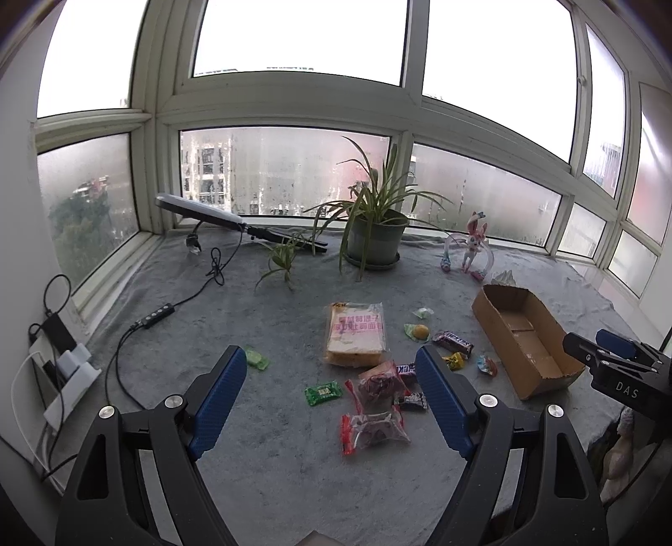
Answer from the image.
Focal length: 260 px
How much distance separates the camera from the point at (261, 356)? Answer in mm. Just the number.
355
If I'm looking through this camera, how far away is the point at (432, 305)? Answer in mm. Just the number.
512
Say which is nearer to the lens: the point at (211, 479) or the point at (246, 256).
point at (211, 479)
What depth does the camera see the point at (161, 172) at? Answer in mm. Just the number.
583
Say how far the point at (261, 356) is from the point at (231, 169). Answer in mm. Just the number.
571
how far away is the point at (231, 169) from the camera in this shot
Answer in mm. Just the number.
673
